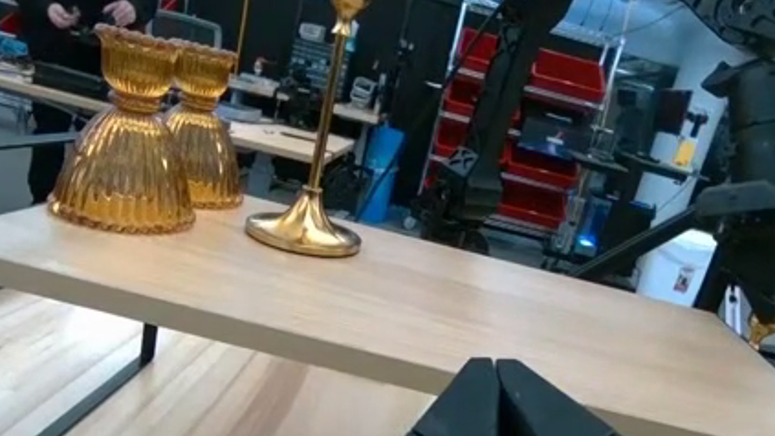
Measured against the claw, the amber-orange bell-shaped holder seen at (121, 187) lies left.
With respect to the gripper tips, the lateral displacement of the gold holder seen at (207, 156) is 15 centimetres left.
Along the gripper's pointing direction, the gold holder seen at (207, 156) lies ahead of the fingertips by 27 centimetres.
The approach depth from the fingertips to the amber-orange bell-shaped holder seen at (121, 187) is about 19 centimetres.
